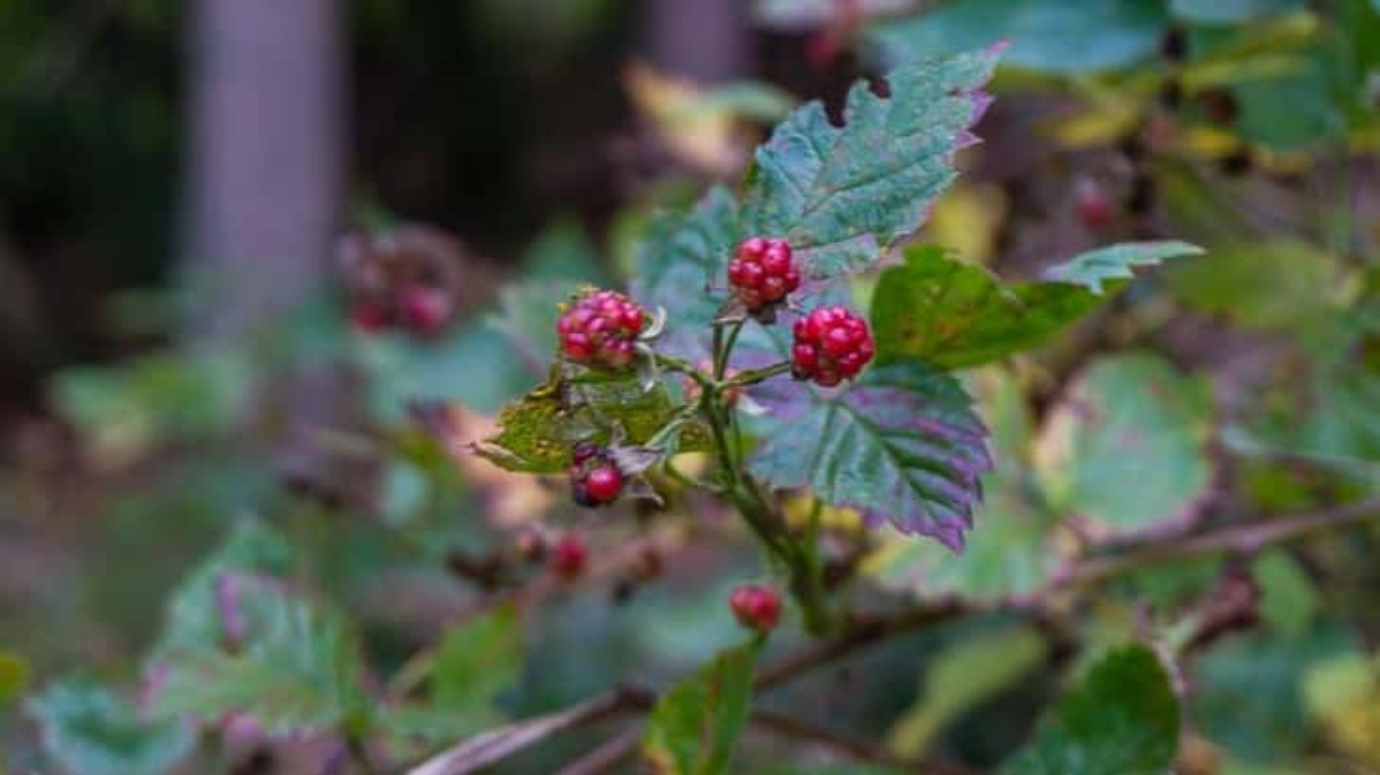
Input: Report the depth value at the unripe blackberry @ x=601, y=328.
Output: It's 31.5 centimeters away.
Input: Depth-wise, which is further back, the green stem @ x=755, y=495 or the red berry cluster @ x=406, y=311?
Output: I think the red berry cluster.
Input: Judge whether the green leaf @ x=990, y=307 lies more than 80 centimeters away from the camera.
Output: no
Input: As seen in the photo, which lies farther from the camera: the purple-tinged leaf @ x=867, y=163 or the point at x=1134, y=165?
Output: The more distant is the point at x=1134, y=165.
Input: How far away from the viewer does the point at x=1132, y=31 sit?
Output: I'd estimate 48.8 centimeters.
